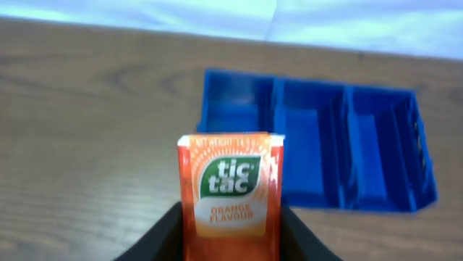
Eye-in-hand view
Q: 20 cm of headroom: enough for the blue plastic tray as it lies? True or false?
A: True
